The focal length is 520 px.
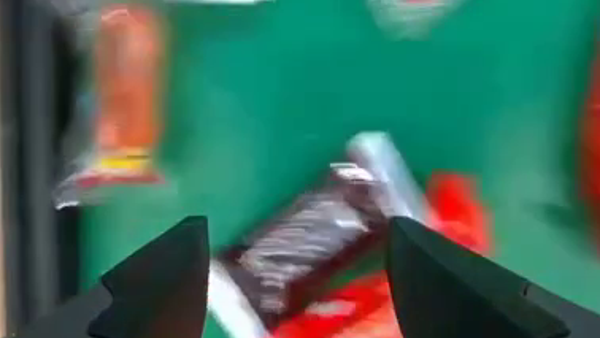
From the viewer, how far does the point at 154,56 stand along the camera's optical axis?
152 mm

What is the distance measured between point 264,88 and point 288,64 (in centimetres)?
1.0

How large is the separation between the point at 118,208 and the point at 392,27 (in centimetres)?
10.4

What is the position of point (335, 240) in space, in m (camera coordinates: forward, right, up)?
(0.152, 0.010, -0.021)

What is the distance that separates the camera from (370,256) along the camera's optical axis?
6.00 inches

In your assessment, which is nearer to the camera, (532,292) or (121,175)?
(532,292)

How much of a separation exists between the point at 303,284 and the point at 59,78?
0.096 m

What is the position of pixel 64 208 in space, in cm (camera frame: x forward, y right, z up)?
(15.8, -7.5, -1.3)

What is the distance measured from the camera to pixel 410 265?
3.75 inches

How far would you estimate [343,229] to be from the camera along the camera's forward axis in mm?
152

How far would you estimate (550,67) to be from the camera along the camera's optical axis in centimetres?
14.8

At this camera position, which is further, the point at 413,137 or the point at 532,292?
the point at 413,137

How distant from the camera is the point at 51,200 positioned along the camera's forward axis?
0.501 feet

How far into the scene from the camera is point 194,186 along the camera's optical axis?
6.46 inches

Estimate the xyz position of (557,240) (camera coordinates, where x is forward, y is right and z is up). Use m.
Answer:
(0.157, 0.075, -0.021)

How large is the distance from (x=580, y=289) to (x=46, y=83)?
169 millimetres

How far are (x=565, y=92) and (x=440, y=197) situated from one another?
45 mm

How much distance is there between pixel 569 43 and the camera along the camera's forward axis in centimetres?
14.6

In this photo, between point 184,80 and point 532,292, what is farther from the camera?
point 184,80

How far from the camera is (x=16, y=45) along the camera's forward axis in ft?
0.475
